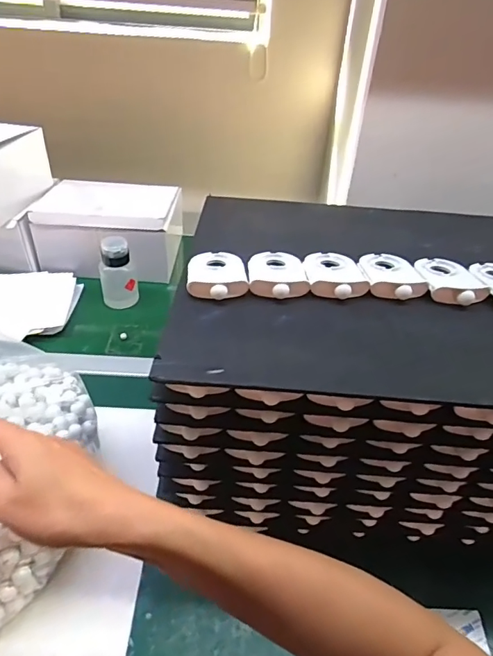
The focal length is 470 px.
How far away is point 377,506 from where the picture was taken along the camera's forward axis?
0.464 m

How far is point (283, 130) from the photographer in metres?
1.705

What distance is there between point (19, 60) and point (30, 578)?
2.241 m

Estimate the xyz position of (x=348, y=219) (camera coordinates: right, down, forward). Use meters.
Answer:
(0.139, -0.149, 0.642)

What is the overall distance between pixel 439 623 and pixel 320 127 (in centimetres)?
163.1

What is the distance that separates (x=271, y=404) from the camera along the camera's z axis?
377 millimetres

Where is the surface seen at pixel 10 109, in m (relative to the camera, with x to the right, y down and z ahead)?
(-1.077, -0.998, 2.136)

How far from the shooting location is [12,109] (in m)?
2.138

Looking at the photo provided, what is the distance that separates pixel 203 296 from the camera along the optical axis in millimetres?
447

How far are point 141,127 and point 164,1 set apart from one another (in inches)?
20.97

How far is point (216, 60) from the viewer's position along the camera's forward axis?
1.650 m

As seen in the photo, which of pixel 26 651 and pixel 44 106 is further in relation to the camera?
pixel 44 106

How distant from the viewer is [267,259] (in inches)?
20.10

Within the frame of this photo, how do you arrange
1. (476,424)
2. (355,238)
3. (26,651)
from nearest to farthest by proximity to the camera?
1. (476,424)
2. (26,651)
3. (355,238)

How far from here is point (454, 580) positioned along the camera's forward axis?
0.469 meters

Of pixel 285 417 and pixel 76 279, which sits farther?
pixel 76 279

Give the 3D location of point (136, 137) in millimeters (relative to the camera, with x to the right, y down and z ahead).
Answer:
(-482, -834, 2052)

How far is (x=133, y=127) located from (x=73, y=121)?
0.332 m

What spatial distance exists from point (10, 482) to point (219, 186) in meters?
1.804

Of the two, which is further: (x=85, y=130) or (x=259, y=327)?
(x=85, y=130)

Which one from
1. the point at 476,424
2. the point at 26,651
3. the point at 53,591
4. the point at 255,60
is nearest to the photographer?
the point at 476,424

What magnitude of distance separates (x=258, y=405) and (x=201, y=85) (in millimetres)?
1671

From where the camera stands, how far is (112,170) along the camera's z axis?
86.94 inches
